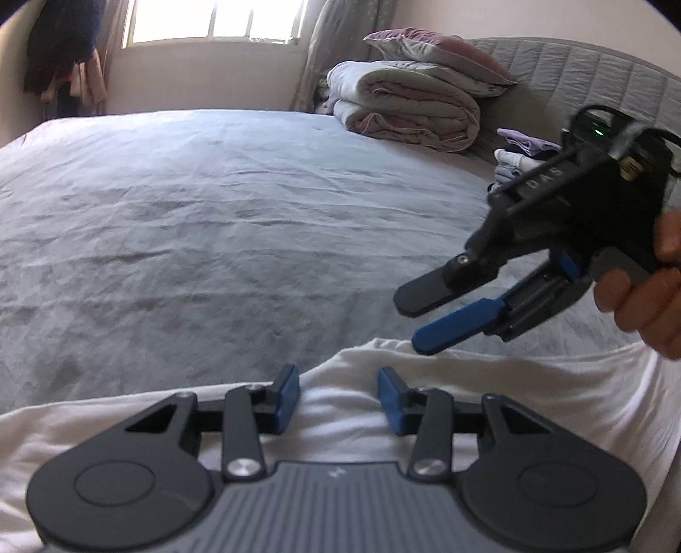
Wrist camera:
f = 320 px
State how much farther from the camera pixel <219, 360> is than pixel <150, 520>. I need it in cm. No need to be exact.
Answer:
12 cm.
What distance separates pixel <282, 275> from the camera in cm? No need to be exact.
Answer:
24 cm.
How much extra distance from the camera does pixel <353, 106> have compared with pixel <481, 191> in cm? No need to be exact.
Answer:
38 cm.
